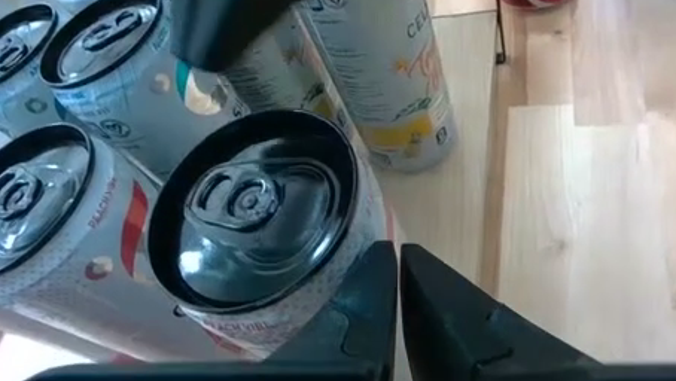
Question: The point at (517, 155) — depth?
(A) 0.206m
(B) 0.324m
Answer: B

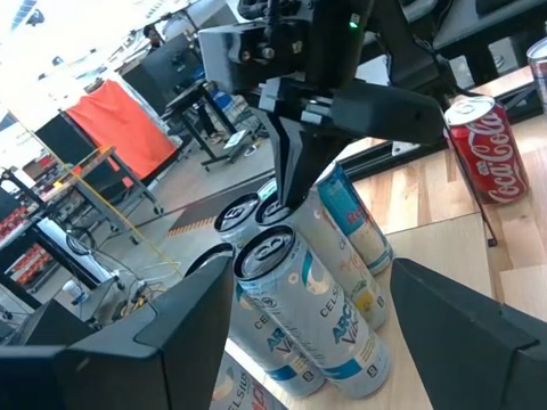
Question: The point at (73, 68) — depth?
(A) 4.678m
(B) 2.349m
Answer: A

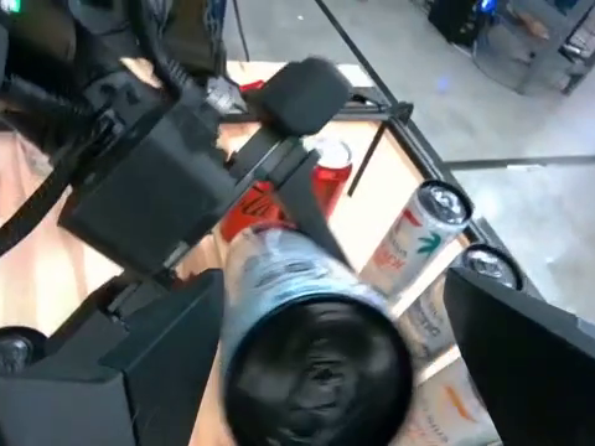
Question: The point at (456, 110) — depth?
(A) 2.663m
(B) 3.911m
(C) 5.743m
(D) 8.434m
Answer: A

